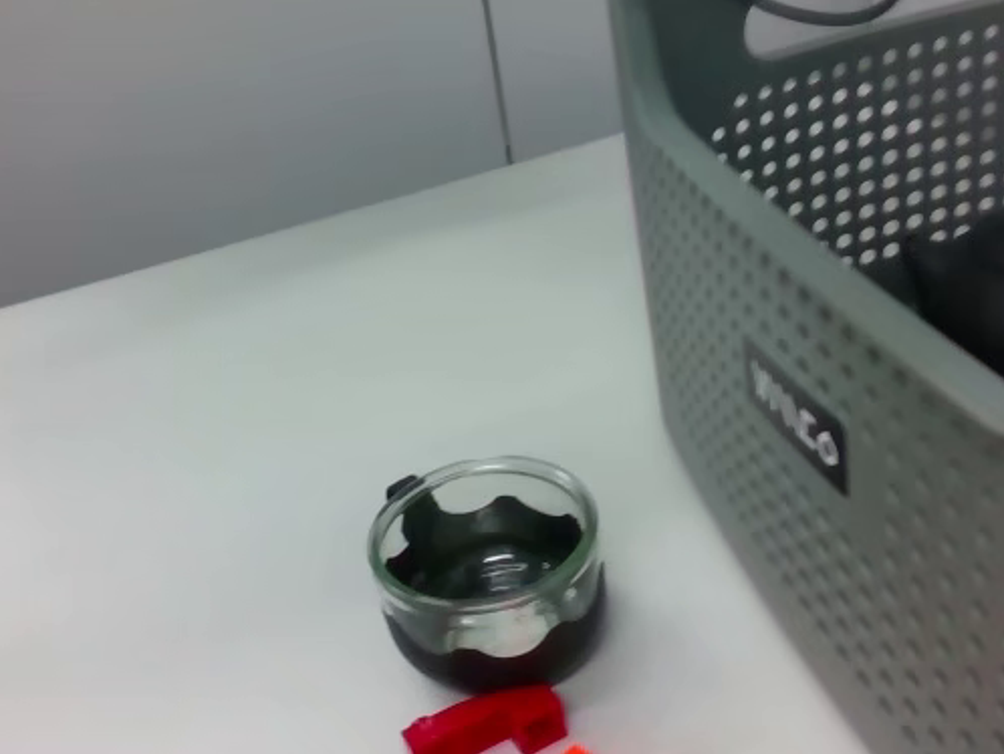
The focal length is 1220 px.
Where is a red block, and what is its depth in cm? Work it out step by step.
Position in the image: (527, 714)
Opposite edges: (408, 747), (563, 712)
Span in the image = √((563 − 408)² + (747 − 712)²) = 159 px
Real span ≈ 4.9 cm
Distance from the camera = focal length × real span / span in the image = 1220 × 4.9 / 159 = 37.6 cm
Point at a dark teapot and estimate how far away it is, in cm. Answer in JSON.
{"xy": [978, 285], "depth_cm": 45.5}
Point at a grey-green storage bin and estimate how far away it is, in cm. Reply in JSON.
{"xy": [875, 503], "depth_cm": 28.9}
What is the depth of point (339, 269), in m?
0.670
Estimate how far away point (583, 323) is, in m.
0.574
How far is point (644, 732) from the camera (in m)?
0.375
